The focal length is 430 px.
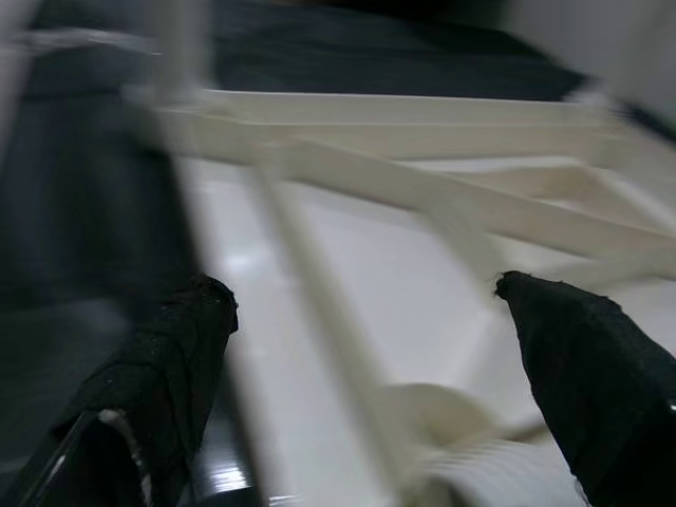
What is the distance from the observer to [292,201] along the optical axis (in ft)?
0.985

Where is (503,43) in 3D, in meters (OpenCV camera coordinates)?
(0.306, -0.402, 0.807)

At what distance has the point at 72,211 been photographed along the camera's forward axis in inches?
10.50

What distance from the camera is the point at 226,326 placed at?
10.0 centimetres

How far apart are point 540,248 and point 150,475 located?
1.015 feet

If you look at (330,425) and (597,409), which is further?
(330,425)

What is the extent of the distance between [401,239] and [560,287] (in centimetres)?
21.3

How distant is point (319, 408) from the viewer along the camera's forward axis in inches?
7.83

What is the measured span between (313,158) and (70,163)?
0.168m

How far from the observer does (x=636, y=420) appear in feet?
0.206

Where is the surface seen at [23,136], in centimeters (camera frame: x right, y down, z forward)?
(-22.8, -8.7, 31.0)

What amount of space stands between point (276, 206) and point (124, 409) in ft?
0.794

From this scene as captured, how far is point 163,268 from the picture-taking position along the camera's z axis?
0.247 metres

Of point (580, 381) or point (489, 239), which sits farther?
point (489, 239)

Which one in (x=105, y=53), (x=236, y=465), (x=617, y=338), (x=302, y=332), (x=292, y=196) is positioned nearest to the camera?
(x=617, y=338)

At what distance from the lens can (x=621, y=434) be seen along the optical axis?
0.215 ft

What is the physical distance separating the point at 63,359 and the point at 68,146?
0.183m

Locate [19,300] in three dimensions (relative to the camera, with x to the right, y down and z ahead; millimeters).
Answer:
(-161, 22, 217)

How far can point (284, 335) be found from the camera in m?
0.225

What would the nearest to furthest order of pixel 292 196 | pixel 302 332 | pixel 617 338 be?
pixel 617 338
pixel 302 332
pixel 292 196

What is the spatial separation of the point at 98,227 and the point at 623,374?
0.901 feet

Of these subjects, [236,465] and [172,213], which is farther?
[172,213]

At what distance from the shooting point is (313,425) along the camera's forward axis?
0.193 metres
